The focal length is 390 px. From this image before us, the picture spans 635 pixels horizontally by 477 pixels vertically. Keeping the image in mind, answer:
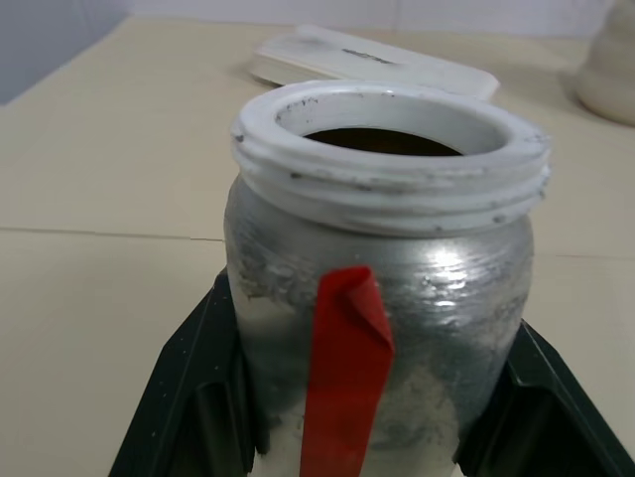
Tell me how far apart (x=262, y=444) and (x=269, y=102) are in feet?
0.188

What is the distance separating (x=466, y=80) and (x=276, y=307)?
370 millimetres

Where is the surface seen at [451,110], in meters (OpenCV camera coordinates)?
(0.023, -0.022, 0.066)

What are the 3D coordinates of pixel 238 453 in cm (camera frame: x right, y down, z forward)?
(-1.3, 3.5, 6.4)

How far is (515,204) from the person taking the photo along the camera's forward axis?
0.179 ft

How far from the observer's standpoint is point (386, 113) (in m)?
0.070

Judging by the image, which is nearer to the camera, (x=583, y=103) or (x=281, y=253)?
(x=281, y=253)

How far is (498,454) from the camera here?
2.48 inches

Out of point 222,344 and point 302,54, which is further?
point 302,54

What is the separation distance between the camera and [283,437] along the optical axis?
2.49 inches

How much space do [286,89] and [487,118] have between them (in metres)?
0.033

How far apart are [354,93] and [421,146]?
1.5cm

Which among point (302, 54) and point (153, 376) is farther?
point (302, 54)

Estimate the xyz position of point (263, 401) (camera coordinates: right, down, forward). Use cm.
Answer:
(-0.9, 2.6, 6.3)

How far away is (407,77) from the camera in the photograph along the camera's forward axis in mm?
363

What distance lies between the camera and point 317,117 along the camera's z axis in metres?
0.067

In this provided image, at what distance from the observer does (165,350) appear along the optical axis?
0.205 ft

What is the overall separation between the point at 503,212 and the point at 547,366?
0.090 feet

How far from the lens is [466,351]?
5.5 centimetres

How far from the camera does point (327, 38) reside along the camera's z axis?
0.422 m

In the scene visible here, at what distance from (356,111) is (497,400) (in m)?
0.054
